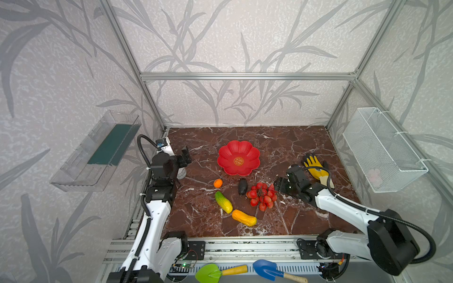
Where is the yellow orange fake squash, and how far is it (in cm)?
(250, 220), 80.0 cm
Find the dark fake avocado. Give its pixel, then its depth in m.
(243, 183), 0.926 m
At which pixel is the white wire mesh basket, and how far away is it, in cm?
(388, 159), 64.2 cm
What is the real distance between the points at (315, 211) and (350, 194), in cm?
23.1
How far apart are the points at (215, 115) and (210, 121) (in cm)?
6.9
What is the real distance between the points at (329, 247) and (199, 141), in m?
0.882
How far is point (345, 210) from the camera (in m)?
0.511
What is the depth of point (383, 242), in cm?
41.4
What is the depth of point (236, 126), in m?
1.256
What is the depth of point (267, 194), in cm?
86.3
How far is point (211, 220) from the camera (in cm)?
84.2
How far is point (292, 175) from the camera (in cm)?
69.7
